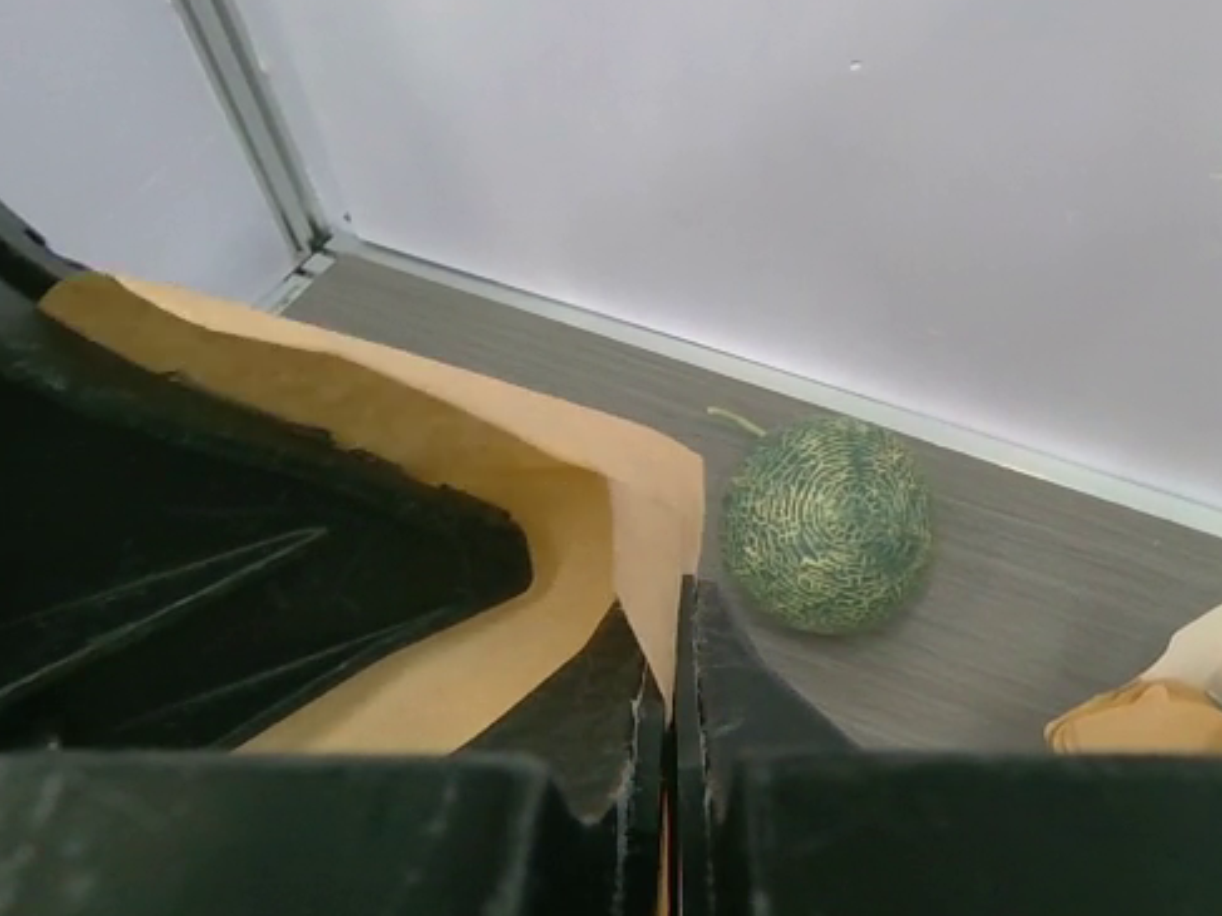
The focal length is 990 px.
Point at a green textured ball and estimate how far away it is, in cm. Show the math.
Location: (824, 508)
Edge pixels: (826, 417), (826, 633)
Span in pixels = 633 - 417 = 216 px
True span: about 11.4 cm
Distance from the camera = focal length * true span / span in pixels = 990 * 11.4 / 216 = 52.2 cm
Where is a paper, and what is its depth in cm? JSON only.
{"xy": [600, 493], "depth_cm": 15.7}
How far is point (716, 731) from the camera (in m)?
0.086
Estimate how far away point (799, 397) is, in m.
0.700
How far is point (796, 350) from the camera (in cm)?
70.6
